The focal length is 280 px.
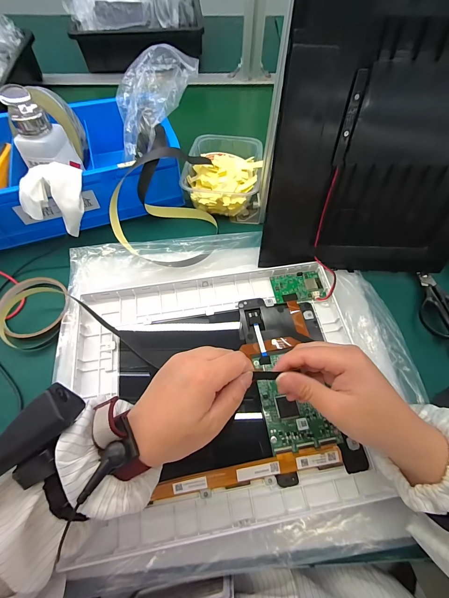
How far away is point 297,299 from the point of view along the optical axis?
35.0 cm

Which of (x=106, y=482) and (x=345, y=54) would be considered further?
(x=345, y=54)

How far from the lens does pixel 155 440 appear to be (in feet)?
0.643

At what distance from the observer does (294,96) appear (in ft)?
0.795

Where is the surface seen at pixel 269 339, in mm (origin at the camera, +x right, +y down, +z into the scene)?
(52, 47, 322)

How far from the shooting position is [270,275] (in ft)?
1.182

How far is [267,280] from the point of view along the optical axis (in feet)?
1.195

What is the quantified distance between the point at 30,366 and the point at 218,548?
27.4cm

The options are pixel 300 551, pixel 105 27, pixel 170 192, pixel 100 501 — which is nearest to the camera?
pixel 100 501

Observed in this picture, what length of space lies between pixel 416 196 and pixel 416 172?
0.095ft

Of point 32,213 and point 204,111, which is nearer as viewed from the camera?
point 32,213

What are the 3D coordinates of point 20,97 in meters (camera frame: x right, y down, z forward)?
(-0.251, -0.248, 0.345)

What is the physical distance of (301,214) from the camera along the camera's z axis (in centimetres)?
32.3

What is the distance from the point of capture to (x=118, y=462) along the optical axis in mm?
186

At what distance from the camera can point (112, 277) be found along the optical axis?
355 millimetres

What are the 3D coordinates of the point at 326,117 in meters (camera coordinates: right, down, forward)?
(0.093, -0.165, 0.254)

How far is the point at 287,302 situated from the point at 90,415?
24.1cm

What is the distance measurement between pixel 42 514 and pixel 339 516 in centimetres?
24.0

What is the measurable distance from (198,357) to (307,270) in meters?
0.214

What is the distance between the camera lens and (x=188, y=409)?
0.195 meters

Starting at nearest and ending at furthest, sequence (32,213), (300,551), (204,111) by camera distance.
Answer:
(300,551)
(32,213)
(204,111)

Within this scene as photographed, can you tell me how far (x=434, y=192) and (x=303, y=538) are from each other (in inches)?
14.48

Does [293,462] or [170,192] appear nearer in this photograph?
[293,462]
